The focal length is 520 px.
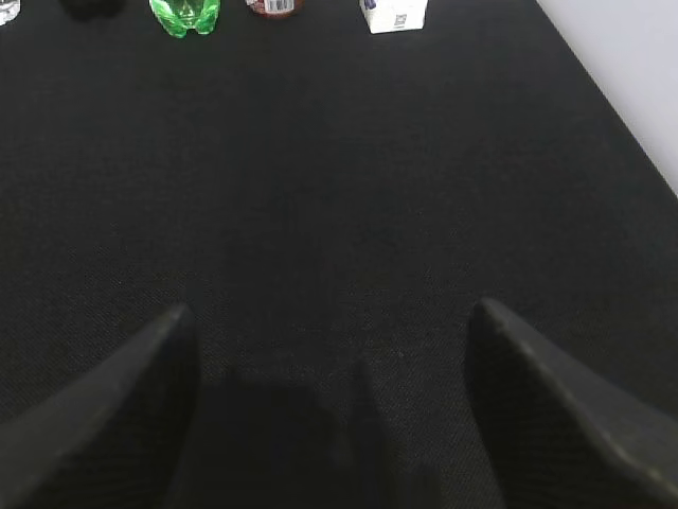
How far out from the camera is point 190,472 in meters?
0.24

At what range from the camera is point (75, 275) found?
0.996 feet

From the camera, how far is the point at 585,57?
1.458ft

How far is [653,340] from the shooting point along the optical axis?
0.29 meters

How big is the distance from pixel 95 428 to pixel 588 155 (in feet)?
1.23

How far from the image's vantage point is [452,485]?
0.24 metres

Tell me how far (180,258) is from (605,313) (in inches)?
9.78

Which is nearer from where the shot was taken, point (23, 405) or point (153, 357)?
point (153, 357)

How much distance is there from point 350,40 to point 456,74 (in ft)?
0.31

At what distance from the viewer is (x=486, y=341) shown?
104 mm

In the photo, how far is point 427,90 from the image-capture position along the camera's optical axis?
40.9 centimetres

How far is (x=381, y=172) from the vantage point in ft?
1.17

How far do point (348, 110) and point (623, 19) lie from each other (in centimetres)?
23.4

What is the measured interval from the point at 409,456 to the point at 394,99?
0.855ft

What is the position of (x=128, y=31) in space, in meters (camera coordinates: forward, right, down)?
(0.445, -0.181, -0.173)

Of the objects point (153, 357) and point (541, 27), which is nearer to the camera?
point (153, 357)

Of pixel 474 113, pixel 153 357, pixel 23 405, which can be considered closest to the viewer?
pixel 153 357

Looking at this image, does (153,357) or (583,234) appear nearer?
(153,357)

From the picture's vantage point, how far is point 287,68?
0.42 meters

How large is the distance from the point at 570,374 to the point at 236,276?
24.4 centimetres

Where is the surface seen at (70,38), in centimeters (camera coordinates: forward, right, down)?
(43.7, -22.6, -16.4)

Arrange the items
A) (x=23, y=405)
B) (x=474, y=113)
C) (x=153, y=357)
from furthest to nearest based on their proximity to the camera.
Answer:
(x=474, y=113) → (x=23, y=405) → (x=153, y=357)

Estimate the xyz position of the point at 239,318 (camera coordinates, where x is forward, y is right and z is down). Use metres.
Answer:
(0.289, -0.056, 0.046)
